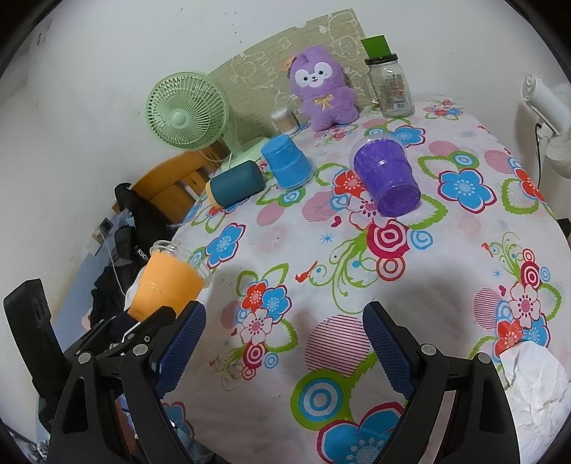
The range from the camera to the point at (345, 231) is 252 millimetres.
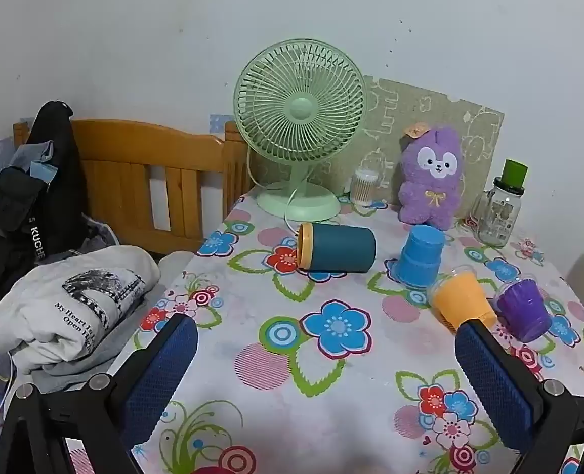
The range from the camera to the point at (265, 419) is 245 millimetres.
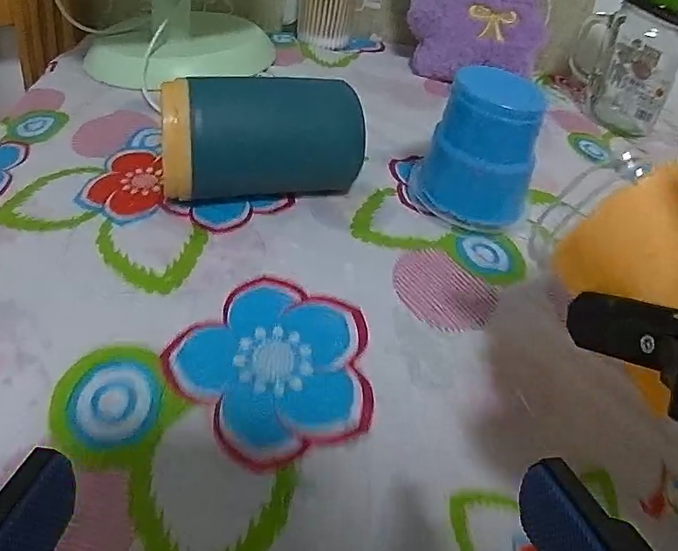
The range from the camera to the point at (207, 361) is 213 millimetres.
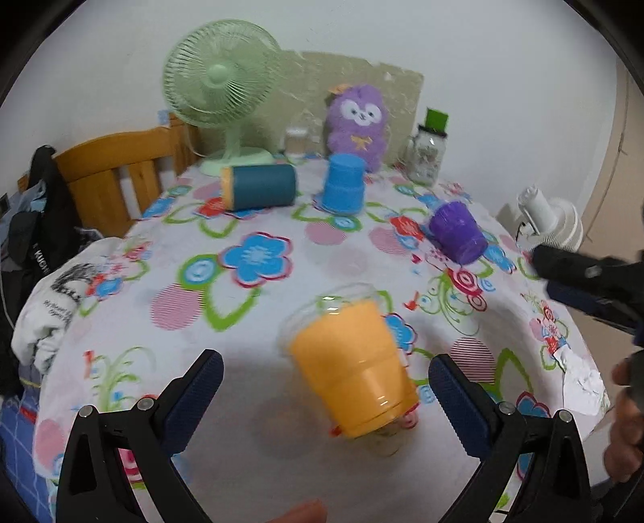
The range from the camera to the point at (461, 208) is 295 millimetres.
